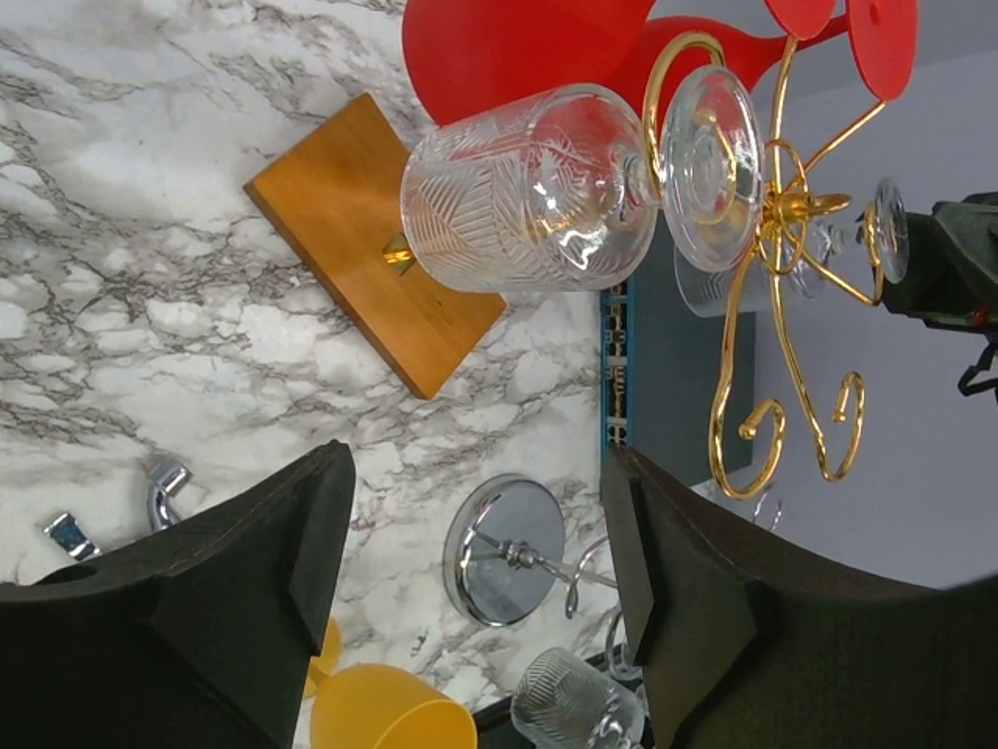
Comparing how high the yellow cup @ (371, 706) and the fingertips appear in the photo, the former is lower.
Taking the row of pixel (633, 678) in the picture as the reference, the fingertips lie above it.
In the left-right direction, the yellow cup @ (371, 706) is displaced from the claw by 0.069 meters to the left.
